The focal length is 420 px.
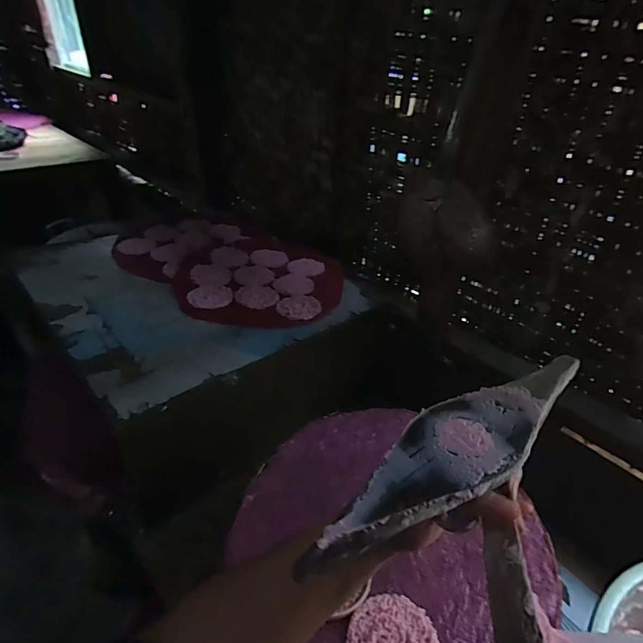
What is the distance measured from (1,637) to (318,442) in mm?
1214

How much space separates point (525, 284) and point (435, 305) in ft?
0.58

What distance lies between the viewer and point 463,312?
0.94m

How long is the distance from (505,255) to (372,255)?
1.162ft

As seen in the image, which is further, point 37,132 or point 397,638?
point 37,132

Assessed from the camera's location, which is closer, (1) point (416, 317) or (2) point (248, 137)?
(1) point (416, 317)

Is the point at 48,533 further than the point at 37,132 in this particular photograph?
No

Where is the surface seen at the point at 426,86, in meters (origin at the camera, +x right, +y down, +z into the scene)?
(0.201, -0.450, 0.814)

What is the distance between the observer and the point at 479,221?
0.65 metres

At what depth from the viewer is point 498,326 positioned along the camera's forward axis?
886 mm

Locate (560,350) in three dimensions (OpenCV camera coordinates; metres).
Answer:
(0.467, 0.057, 0.801)

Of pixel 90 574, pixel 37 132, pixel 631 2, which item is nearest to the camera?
pixel 631 2

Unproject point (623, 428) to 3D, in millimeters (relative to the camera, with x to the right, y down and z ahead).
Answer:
(555, 197, 747)

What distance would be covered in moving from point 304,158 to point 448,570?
1.00 meters

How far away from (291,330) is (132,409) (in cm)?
27.6

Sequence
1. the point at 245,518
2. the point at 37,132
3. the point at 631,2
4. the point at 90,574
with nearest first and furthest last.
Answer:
the point at 245,518 → the point at 631,2 → the point at 90,574 → the point at 37,132

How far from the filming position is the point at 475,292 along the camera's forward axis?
2.948ft

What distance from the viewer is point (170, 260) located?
2.906 feet

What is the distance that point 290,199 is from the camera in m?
1.25

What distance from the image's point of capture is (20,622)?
1132 mm

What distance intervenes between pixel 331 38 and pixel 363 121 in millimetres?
180

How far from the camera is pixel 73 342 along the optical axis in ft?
2.14

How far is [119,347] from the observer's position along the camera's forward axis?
63.8 centimetres
